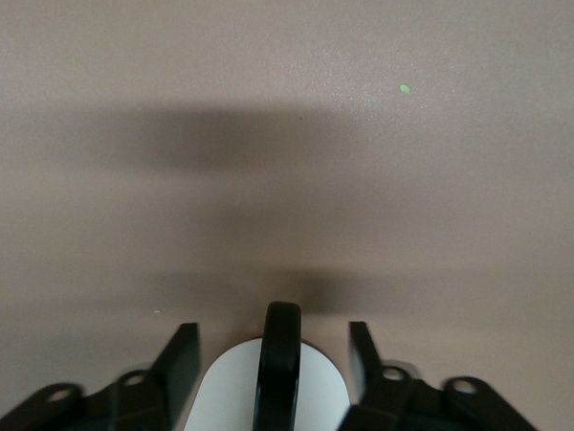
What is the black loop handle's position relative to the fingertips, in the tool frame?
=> Move the gripper 0.3 centimeters right, 0.5 centimeters down and 1.2 centimeters back.
